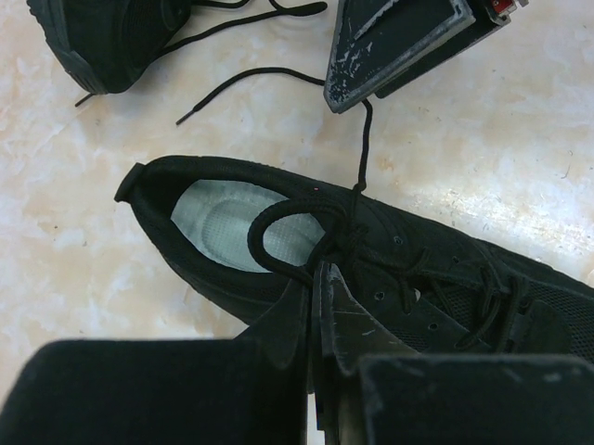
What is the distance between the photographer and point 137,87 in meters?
0.334

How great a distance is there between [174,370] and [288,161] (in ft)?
0.873

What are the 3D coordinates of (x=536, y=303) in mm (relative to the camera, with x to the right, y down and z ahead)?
(107, 36, 173)

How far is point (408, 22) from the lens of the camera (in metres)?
0.168

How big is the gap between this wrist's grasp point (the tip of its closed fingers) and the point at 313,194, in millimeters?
50

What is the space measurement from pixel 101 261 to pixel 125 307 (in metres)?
0.040

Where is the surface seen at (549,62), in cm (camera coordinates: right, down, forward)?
(18.0, -11.4, 27.3)

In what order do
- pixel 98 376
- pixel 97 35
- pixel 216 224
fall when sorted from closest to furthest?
pixel 98 376, pixel 216 224, pixel 97 35

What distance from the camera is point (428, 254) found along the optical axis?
0.167 metres

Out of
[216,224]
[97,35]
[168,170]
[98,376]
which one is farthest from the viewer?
[97,35]

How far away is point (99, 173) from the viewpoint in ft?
1.050

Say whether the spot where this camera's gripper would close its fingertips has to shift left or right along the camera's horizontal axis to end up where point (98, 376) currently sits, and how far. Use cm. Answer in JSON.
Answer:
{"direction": "left", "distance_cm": 2.4}

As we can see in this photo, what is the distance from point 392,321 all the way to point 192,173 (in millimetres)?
112

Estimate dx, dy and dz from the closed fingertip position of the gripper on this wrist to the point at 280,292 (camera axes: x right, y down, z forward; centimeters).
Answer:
(-1.5, 1.2, 3.3)

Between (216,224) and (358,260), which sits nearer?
(358,260)

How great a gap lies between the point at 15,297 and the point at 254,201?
0.224m

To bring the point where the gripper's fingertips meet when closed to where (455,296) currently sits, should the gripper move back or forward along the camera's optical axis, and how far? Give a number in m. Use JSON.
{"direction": "forward", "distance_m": 0.024}

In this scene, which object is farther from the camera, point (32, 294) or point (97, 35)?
point (32, 294)

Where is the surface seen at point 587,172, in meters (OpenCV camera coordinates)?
(0.190, -0.033, 0.251)

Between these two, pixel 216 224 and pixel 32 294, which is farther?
pixel 32 294

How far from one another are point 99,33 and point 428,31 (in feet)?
0.643

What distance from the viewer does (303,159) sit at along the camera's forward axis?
0.955 ft

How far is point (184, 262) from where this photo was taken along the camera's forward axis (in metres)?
0.188

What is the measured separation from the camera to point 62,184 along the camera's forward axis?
0.324 m

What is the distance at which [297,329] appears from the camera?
85 mm

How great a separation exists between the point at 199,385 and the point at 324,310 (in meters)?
0.069

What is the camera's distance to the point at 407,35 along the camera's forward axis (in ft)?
0.557
